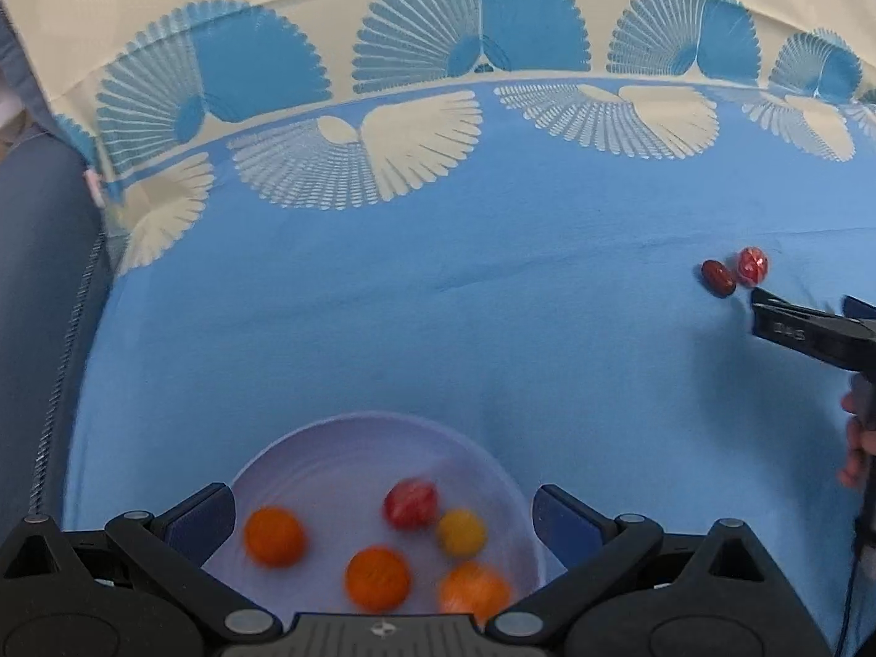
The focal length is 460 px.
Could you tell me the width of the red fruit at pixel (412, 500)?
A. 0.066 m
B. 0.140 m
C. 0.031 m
C.

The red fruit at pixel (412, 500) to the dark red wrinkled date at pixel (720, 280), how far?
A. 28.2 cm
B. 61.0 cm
A.

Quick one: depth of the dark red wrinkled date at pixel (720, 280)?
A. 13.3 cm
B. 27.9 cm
B.

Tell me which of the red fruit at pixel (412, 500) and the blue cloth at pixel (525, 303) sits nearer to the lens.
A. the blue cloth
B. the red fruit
B.

